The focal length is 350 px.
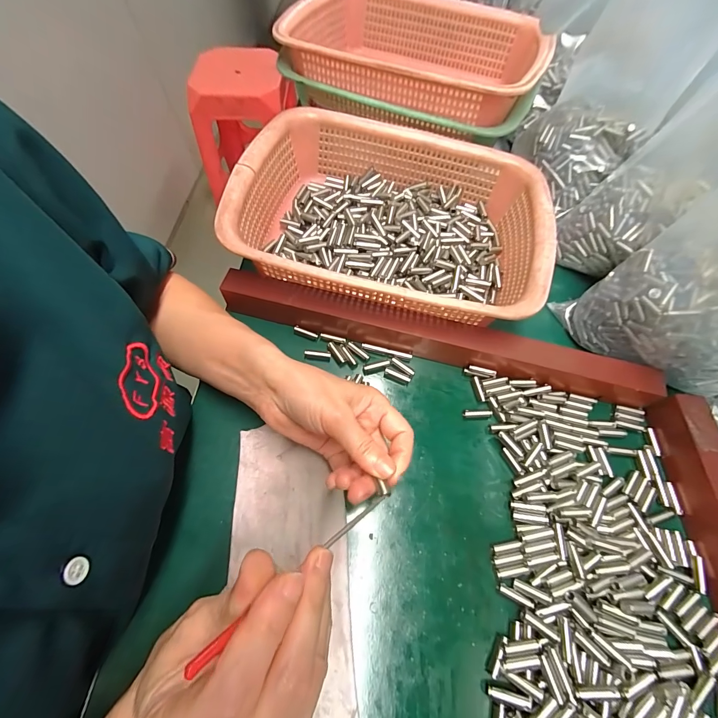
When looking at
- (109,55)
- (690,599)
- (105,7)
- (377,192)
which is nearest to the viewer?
(690,599)

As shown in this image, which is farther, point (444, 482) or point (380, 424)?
point (444, 482)

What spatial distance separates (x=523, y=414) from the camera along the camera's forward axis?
30.8 cm

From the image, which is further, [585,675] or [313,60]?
[313,60]

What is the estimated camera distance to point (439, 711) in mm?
225

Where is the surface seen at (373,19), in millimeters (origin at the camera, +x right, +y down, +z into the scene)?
(20, -469, 483)

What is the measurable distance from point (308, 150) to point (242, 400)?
30.3 cm

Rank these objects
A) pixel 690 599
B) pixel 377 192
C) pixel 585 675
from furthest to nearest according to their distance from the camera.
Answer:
pixel 377 192, pixel 690 599, pixel 585 675

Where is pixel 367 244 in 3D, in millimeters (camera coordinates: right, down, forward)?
(8, -116, 354)

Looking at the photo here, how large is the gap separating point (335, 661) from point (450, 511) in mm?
127

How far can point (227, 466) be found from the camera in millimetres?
284

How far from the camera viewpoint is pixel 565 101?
385mm

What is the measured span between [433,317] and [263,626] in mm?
256

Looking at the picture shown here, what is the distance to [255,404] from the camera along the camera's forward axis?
0.848 feet

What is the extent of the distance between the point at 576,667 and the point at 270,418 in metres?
0.262

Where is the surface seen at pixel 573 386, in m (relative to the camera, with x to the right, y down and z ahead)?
(0.202, 0.026, 0.328)

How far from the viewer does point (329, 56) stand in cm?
36.7

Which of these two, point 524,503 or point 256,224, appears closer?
point 524,503

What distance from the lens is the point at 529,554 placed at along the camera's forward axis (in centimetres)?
25.7

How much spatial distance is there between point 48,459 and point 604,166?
0.525m

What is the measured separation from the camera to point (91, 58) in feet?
4.344

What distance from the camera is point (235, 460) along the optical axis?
0.286 m

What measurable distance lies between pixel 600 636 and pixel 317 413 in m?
0.246
